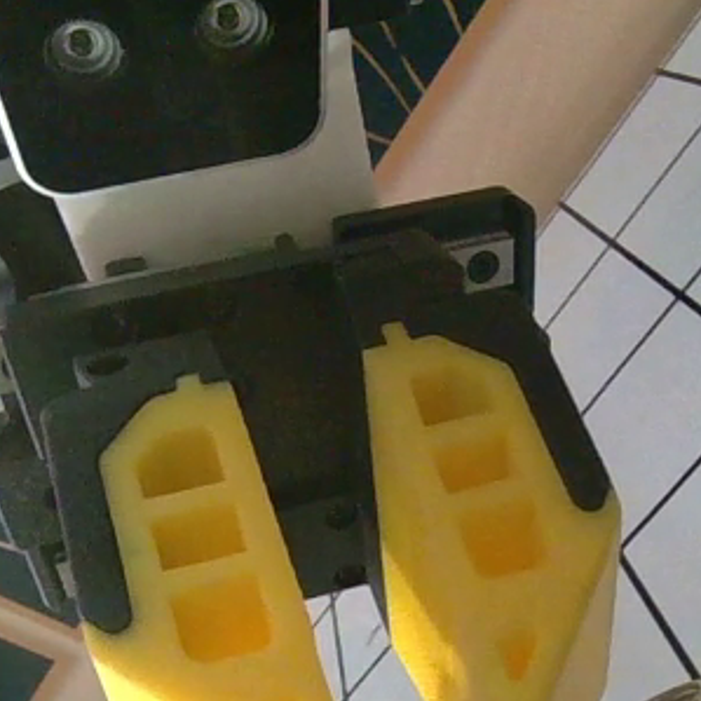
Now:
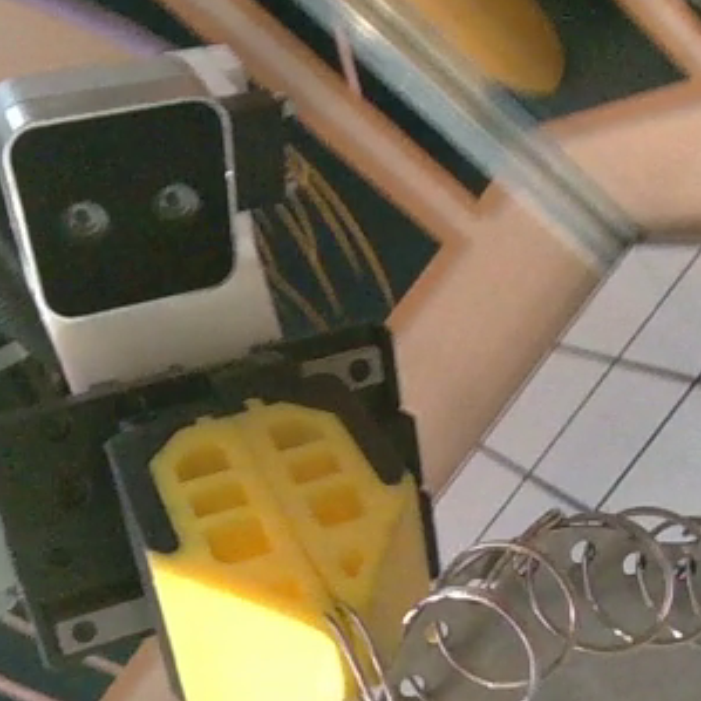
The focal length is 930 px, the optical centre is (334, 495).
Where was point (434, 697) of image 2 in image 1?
moved
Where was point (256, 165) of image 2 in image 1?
moved
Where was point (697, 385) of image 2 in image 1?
out of view
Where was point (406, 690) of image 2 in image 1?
moved
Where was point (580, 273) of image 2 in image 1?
out of view
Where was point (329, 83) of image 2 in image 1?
out of view
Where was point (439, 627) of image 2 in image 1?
moved
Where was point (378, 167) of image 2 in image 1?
out of view
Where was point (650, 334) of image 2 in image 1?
out of view
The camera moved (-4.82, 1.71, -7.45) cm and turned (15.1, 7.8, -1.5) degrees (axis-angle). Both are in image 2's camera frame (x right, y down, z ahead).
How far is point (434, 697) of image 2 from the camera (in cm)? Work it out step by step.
In image 1: it moved, so can't triangulate
Depth ≈ 14.7 cm
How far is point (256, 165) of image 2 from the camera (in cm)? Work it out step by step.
In image 1: it moved, so can't triangulate
Depth ≈ 19.2 cm
